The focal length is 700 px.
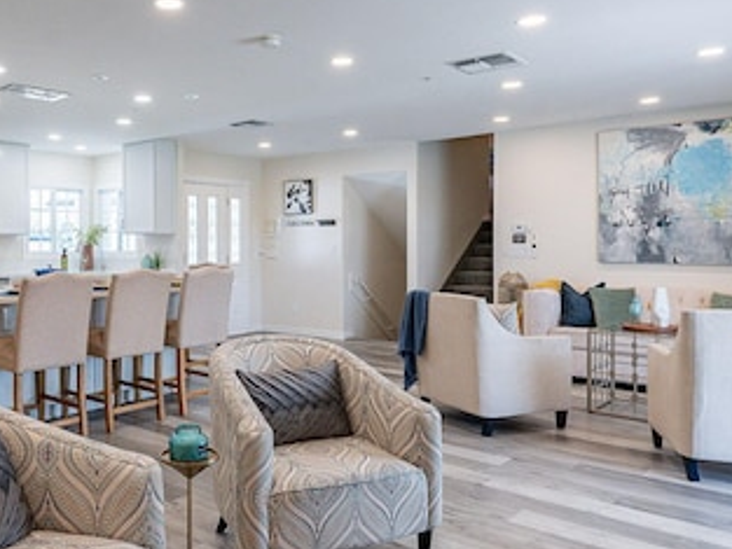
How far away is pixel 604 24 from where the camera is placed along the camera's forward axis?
4.13 metres

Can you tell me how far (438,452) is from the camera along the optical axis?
2.81 m

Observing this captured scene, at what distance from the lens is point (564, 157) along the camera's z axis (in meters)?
7.57

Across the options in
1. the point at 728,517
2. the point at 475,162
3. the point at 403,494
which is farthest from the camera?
the point at 475,162

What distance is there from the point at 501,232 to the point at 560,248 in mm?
635

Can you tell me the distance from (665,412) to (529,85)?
2545 mm

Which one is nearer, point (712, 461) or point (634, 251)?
point (712, 461)

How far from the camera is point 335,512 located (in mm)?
2534

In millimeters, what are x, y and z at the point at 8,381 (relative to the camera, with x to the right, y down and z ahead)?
(-2519, 770, 4572)

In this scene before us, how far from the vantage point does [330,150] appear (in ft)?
30.0

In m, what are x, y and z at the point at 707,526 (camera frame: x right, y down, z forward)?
(1.44, 1.10, 3.53)

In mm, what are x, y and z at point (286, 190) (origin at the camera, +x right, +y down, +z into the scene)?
(-1144, -1175, 9667)

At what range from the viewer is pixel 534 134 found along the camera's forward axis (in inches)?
305

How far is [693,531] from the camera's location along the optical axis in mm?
3453

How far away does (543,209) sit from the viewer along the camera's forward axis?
25.3ft

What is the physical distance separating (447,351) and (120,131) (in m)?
4.25

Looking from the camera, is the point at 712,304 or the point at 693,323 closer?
the point at 693,323

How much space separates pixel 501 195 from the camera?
7.98m

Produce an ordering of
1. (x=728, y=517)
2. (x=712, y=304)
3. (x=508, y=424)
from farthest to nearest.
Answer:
(x=712, y=304)
(x=508, y=424)
(x=728, y=517)

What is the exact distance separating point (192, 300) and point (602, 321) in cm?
367

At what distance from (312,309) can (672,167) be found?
451 cm

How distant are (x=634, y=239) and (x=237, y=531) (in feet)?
18.6

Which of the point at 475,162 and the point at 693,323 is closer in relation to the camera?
the point at 693,323
